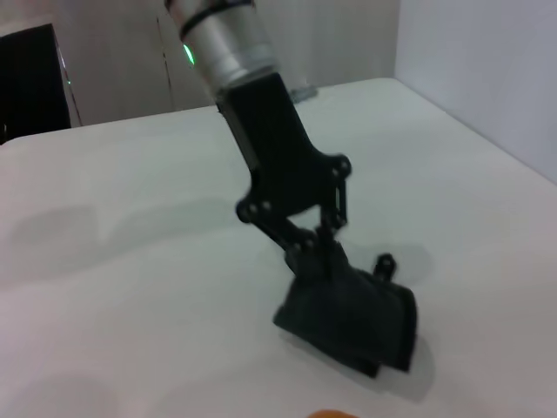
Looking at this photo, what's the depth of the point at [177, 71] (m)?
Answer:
2.053 m.
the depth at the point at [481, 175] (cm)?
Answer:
59.5 cm.
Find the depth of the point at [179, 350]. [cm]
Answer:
40.7 cm.
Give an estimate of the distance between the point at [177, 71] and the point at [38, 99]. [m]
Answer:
0.624 m.
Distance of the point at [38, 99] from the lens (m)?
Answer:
1.552 m.
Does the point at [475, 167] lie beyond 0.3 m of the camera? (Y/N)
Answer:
Y.
